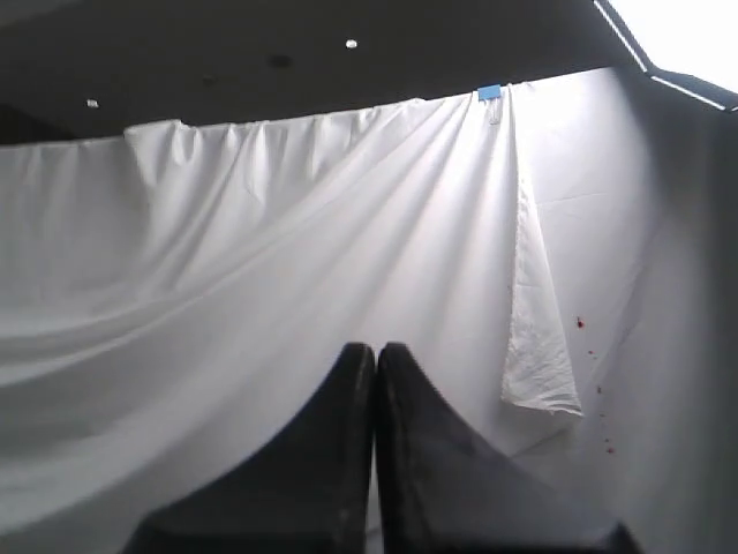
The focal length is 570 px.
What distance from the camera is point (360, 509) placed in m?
0.057

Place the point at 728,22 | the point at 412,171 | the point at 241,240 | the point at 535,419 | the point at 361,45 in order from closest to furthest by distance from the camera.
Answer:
the point at 728,22 < the point at 535,419 < the point at 412,171 < the point at 241,240 < the point at 361,45

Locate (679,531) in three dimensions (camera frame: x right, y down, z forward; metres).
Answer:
(0.585, 0.522, 1.076)

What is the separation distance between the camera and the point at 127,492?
1.327 meters

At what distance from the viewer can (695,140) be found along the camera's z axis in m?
1.149

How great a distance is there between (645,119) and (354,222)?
0.650 m

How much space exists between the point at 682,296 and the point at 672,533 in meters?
0.450

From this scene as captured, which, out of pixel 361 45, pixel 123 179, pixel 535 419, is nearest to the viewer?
pixel 535 419

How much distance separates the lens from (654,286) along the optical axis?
1156 millimetres

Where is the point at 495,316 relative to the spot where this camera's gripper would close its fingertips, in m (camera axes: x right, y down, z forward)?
(0.264, 0.099, 1.070)

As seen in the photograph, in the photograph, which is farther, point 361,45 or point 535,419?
point 361,45

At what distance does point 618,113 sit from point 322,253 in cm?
70.6

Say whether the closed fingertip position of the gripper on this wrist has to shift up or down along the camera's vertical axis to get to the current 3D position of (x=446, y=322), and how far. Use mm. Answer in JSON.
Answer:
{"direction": "down", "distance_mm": 115}

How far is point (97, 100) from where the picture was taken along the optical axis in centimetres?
405.8

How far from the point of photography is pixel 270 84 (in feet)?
12.405

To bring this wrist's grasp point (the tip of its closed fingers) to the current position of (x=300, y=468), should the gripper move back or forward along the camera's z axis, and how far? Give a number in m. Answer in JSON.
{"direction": "back", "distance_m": 0.052}

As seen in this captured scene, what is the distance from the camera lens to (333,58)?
3421mm

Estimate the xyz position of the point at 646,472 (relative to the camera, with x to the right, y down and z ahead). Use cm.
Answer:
(53.6, 42.3, 110.8)

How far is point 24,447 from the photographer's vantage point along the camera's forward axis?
1.418m

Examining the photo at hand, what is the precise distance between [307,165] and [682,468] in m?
1.007

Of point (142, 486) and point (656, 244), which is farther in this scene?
point (142, 486)

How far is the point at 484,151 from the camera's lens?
1.262 m

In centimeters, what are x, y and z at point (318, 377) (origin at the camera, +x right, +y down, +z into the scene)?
(-11.1, 27.9, 127.3)

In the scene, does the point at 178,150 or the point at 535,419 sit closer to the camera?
the point at 535,419

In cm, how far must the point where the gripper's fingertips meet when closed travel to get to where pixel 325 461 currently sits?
5.1

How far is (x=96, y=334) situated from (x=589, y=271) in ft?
3.811

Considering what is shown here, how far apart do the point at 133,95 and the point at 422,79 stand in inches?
80.58
